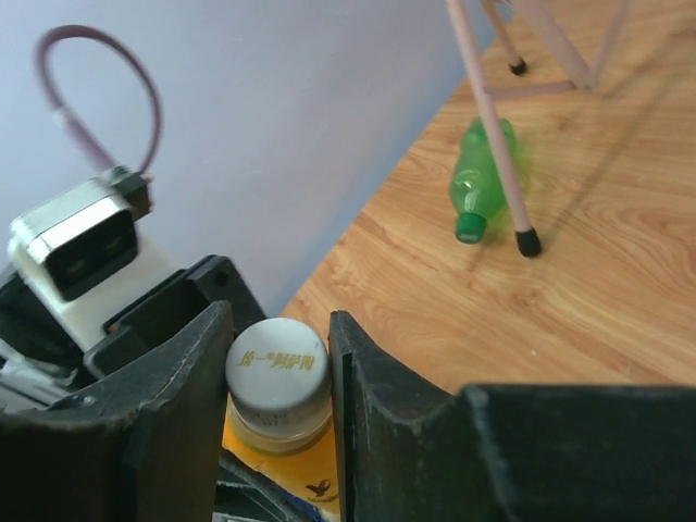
Please tell me the depth of the white cap at x=277, y=364 as seen from the camera. In centimetres, please. A rough figure will do.
13
Please tell me the depth of the surface at x=398, y=27 as seen from the camera. In centimetres, please. A rough figure will do.
77
Please tell me the depth of the surface at x=524, y=283 as seen from the camera. In centimetres, please. A rough figure will do.
45
Please tell me the depth of the surface at x=244, y=432 as seen from the camera. In centimetres, please. A rough figure will do.
13
Please tell me the depth of the surface at x=273, y=237 as seen from the camera. In centimetres, please. A rough figure will do.
79
